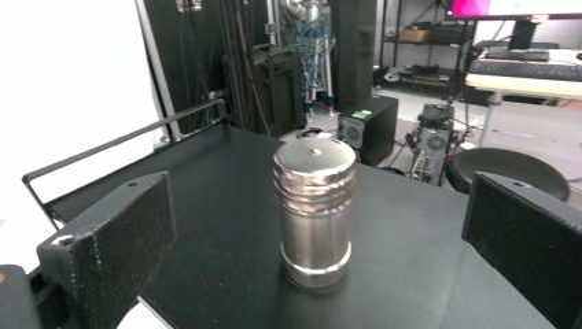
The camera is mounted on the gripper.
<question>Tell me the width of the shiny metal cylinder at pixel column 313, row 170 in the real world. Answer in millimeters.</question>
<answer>33 mm</answer>
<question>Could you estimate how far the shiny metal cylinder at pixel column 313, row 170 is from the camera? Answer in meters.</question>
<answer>0.138 m</answer>
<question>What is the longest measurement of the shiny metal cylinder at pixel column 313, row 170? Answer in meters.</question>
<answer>0.085 m</answer>
